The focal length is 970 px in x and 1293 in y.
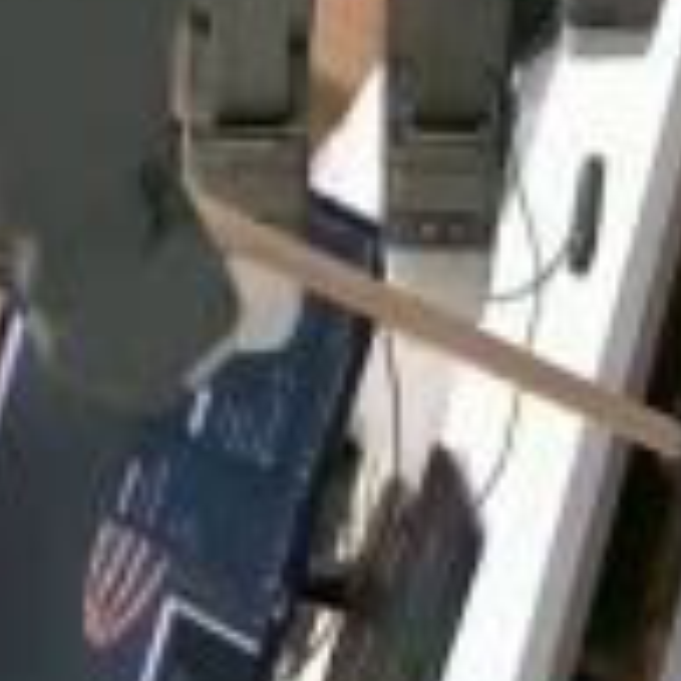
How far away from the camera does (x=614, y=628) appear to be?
193.6 centimetres

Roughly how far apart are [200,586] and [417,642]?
10.80 inches

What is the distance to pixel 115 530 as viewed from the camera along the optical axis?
2.998 feet

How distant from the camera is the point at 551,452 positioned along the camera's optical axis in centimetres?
57.6

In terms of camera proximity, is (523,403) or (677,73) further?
(523,403)

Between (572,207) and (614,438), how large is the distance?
0.14m

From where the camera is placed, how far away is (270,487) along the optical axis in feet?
2.94

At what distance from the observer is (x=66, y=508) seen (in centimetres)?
91.8

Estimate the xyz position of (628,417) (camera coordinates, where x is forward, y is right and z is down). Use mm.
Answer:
(158, 48, 10)

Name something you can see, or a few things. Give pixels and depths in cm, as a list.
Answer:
- chopstick (459, 340): 15.8 cm

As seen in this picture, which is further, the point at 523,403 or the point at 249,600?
the point at 249,600

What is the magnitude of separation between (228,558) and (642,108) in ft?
1.64

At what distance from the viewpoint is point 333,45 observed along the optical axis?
2497 millimetres

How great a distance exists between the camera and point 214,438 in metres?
0.90

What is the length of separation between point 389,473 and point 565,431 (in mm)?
468

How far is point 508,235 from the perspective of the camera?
2.708 feet

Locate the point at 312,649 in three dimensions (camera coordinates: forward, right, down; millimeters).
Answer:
(1152, -30, 268)
